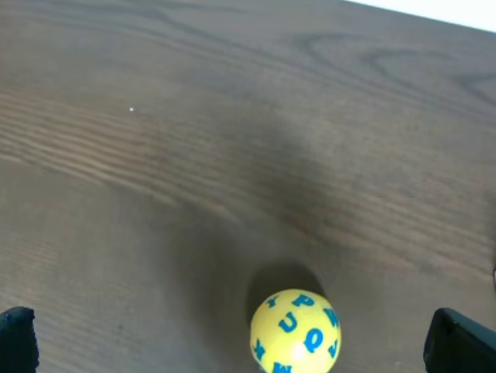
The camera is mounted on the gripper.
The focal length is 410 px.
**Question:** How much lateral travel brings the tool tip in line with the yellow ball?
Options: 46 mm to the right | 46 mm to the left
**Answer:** 46 mm to the right

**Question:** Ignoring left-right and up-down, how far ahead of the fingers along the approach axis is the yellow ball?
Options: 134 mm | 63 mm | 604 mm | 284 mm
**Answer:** 134 mm

